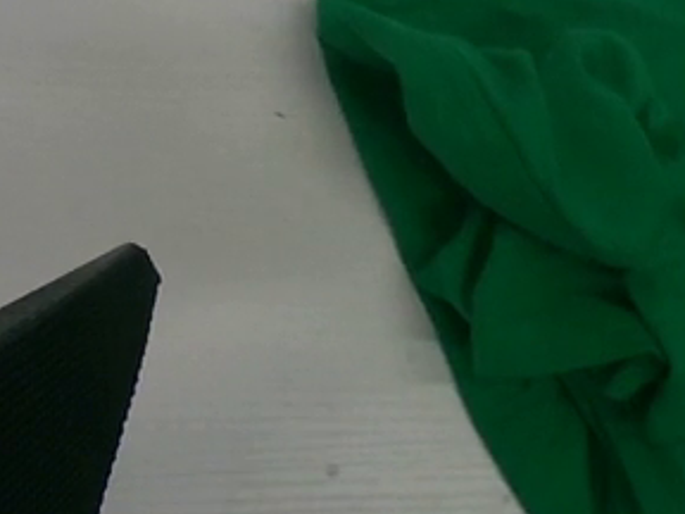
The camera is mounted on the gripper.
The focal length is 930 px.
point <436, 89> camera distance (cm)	27
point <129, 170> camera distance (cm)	32
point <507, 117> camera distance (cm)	27
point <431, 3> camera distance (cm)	33
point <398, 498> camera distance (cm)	33
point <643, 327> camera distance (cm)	29
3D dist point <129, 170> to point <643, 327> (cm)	17
